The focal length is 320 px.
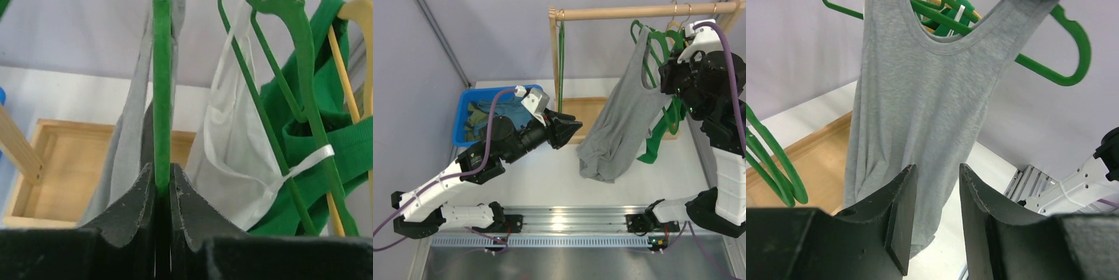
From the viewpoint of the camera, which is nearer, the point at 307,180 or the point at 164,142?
the point at 164,142

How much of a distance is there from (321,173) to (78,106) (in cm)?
63.4

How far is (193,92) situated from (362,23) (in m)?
0.573

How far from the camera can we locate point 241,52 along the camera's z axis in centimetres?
41.0

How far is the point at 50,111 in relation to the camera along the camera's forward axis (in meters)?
0.765

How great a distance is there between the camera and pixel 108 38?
0.730 m

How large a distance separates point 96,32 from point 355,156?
24.82 inches

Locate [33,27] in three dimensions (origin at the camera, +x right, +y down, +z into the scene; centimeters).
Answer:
(-36.4, -26.6, 71.2)

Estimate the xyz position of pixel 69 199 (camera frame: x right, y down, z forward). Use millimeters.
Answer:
(-248, 125, 660)

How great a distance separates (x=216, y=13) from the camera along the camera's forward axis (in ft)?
2.136

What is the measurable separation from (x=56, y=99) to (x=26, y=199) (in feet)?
0.888

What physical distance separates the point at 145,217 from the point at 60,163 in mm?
671

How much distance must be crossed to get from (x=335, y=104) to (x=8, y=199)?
64.0 centimetres

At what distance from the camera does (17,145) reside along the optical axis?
21.39 inches

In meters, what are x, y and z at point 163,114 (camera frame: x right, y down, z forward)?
(-0.009, -0.009, 0.114)

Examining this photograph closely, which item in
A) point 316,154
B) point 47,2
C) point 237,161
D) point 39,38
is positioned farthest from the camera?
point 39,38

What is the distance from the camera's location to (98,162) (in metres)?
0.706

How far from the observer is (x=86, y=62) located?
805 mm

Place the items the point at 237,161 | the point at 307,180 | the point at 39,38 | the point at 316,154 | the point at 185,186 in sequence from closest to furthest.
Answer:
the point at 185,186 → the point at 316,154 → the point at 307,180 → the point at 237,161 → the point at 39,38

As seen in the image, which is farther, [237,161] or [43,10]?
[43,10]

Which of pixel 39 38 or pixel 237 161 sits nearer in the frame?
pixel 237 161

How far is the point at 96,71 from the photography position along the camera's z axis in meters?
0.830

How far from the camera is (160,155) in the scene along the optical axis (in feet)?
0.387
